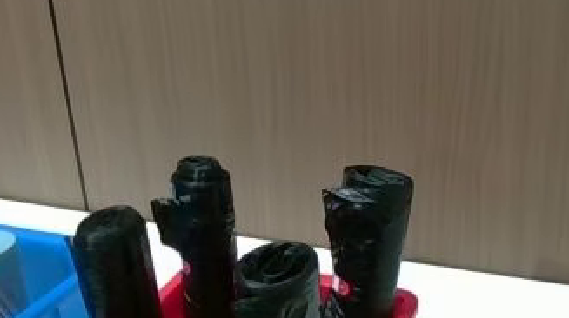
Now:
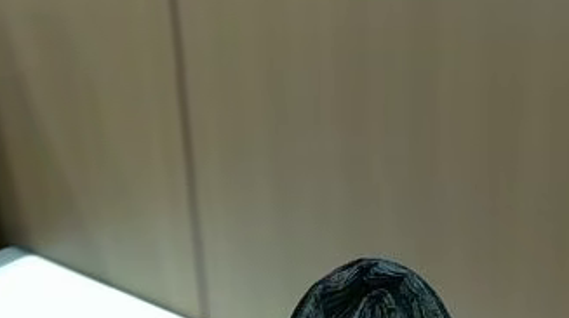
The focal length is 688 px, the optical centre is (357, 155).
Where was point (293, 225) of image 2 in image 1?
[174, 92]
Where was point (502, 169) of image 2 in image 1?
[366, 9]
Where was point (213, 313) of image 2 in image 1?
[92, 200]
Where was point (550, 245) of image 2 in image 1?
[410, 69]
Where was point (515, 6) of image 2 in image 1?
out of view
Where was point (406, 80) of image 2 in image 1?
out of view
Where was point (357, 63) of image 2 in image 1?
out of view
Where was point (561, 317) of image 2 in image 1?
[422, 129]
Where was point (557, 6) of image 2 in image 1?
out of view
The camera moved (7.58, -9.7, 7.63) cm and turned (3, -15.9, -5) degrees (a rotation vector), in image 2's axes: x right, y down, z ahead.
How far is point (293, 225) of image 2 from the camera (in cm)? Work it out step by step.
In image 1: (174, 92)
Lens distortion: small
Without the rotation = (174, 92) rotated by (-3, 15.9, 5) degrees = (374, 123)
Disparity in y = 123 - 225 = -102 px
Pixels from centre = 123 - 155 = -32 px
Depth = (focal length * move down - pixels from centre * move ahead) / disparity = (688 * (-9.7) - (-32) * 7.63) / (-102) = (-6673.6 - (-244.16)) / (-102) = -6429.44 / (-102) = 63.0 cm
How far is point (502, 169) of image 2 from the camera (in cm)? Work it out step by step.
In image 1: (366, 9)
Lens distortion: small
Without the rotation = (366, 9) rotated by (-3, 15.9, 5) degrees = (573, 51)
Disparity in y = 51 - 169 = -118 px
Pixels from centre = 51 - 155 = -104 px
Depth = (focal length * move down - pixels from centre * move ahead) / disparity = (688 * (-9.7) - (-104) * 7.63) / (-118) = (-6673.6 - (-793.52)) / (-118) = -5880.08 / (-118) = 49.8 cm
